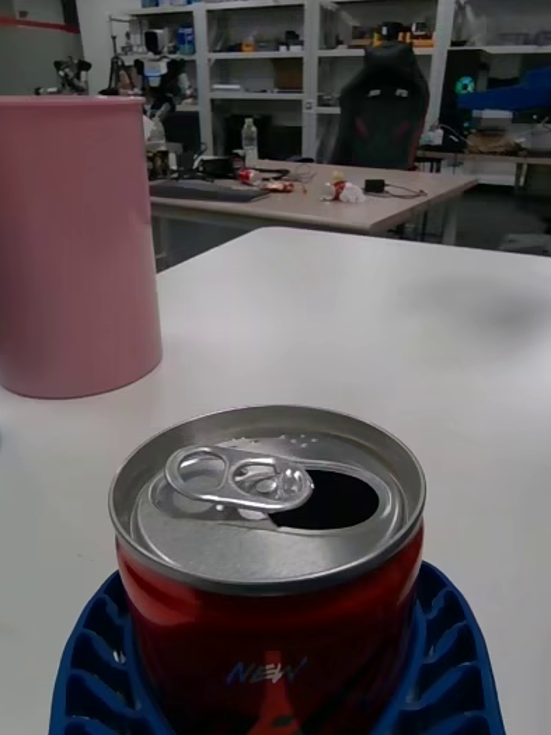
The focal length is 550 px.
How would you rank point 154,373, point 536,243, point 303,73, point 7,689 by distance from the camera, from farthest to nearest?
point 303,73
point 536,243
point 154,373
point 7,689

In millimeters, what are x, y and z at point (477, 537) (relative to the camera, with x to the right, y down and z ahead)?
(117, 98, 313)

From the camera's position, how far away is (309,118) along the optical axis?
6.570 m

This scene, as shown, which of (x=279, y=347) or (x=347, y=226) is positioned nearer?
(x=279, y=347)

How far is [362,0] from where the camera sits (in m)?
5.979

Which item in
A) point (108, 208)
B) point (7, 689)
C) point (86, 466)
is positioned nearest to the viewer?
point (7, 689)

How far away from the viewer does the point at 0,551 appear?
30.5cm

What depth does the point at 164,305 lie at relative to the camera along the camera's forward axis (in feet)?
2.159

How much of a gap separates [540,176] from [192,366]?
3748 mm

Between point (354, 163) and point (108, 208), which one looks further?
point (354, 163)

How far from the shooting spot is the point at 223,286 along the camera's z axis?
718mm

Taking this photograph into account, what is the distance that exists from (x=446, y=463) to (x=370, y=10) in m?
6.998

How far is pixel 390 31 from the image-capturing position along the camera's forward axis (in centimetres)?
593.2

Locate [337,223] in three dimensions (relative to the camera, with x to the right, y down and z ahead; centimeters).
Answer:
(16.6, -38.7, 149.5)

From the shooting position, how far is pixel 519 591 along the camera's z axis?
279 mm

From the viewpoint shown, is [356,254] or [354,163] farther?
[354,163]

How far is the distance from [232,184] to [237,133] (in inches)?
218.31

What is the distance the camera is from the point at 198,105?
705.7 cm

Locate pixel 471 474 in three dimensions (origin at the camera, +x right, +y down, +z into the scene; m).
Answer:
(0.132, 0.072, 0.365)

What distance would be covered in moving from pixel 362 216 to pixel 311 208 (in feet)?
0.595

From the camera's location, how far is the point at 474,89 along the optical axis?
3.315m

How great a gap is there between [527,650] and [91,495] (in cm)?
25.9

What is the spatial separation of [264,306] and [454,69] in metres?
3.364
